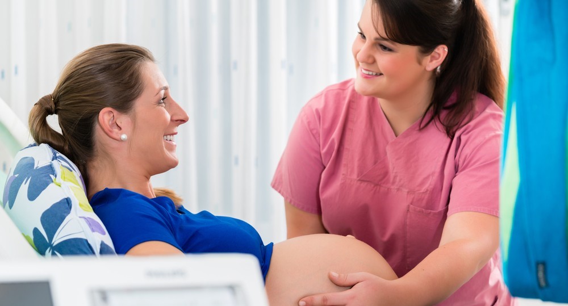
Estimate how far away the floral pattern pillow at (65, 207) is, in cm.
194.8
